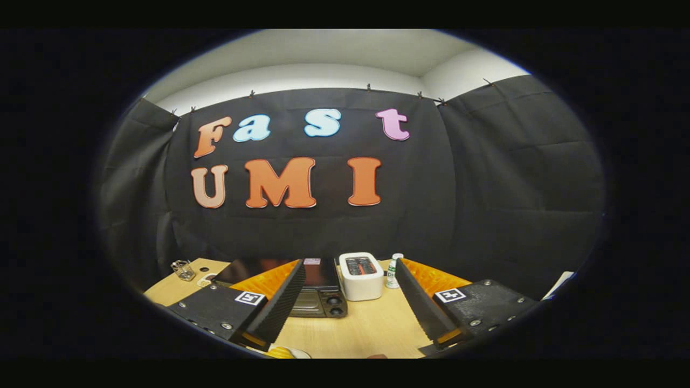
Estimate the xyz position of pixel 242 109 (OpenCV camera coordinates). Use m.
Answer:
(-0.612, -0.605, 0.735)

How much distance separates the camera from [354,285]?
46.7cm

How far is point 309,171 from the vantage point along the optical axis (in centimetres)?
79.2

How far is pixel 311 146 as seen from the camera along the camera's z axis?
790 millimetres

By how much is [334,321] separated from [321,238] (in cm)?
48.4

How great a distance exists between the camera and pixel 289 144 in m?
0.78

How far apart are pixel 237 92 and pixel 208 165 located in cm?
74.1

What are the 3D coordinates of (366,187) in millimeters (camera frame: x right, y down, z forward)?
(82, -74, 827)

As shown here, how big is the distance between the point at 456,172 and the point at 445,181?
0.12 metres

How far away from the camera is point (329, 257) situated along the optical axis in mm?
828

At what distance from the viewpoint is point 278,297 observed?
8.2 cm

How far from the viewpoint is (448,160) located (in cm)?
87.7

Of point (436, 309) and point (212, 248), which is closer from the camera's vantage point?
point (436, 309)

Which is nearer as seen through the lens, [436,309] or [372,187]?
[436,309]

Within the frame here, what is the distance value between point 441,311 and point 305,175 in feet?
2.61

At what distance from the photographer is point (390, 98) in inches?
32.75

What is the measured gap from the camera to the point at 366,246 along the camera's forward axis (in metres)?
0.84

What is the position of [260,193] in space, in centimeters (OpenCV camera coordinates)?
(-42.5, -4.5, 77.4)

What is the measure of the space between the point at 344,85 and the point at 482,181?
1124 millimetres

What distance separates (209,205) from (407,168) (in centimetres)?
109.0
